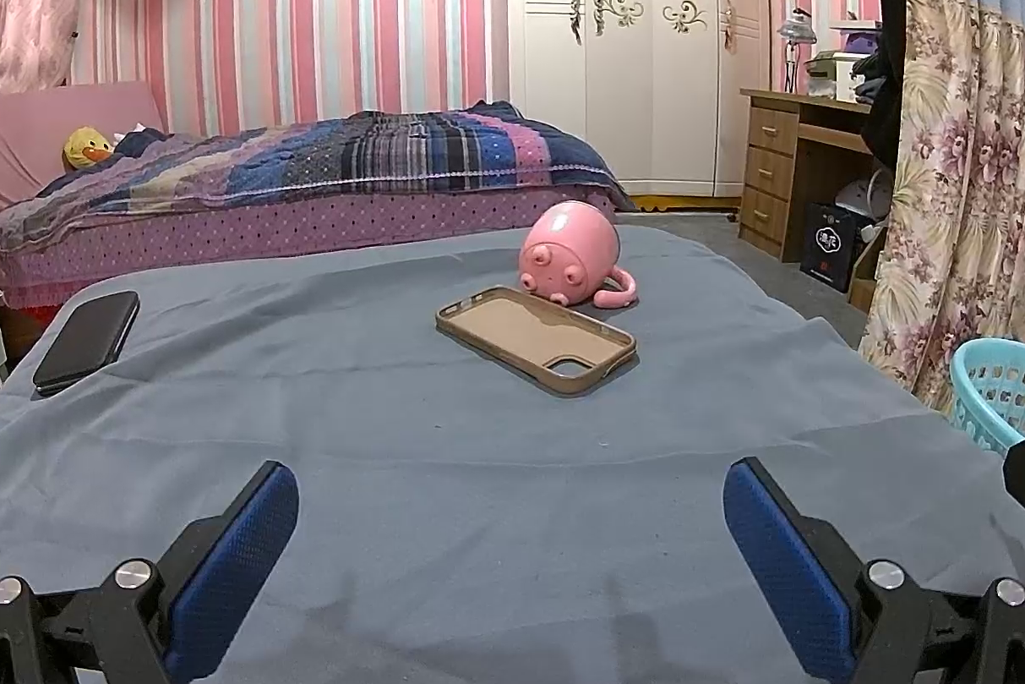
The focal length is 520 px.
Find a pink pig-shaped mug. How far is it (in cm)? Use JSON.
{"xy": [569, 258], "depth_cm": 40.5}
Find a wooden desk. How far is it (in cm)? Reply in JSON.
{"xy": [796, 155], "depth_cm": 186.3}
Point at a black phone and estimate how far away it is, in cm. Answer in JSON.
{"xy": [88, 342], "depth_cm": 33.9}
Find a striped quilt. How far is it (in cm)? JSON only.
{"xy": [306, 172], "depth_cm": 122.4}
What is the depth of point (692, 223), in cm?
256.5
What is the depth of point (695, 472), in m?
0.246
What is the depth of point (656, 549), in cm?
20.3
